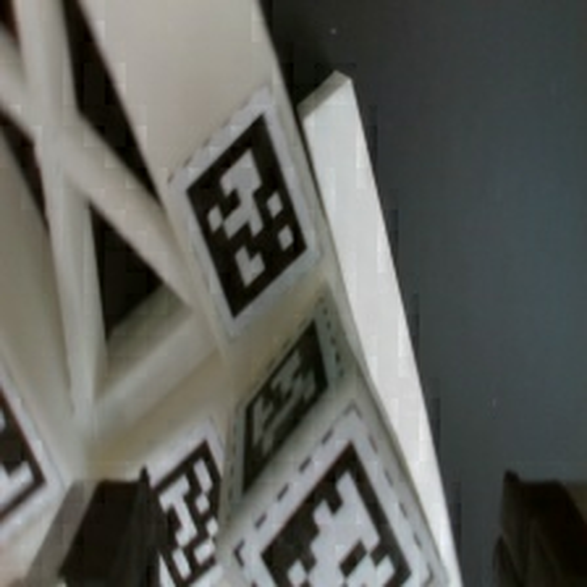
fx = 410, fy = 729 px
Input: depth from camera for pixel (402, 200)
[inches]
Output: Estimated at 7.8 in.
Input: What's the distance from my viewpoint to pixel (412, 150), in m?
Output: It's about 0.193 m away.
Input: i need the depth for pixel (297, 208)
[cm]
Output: I'd say 9.5 cm.
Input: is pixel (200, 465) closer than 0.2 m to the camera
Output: yep
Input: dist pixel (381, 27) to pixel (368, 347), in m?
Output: Around 0.079 m.
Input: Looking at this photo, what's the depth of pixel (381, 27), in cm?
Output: Around 18.1 cm.
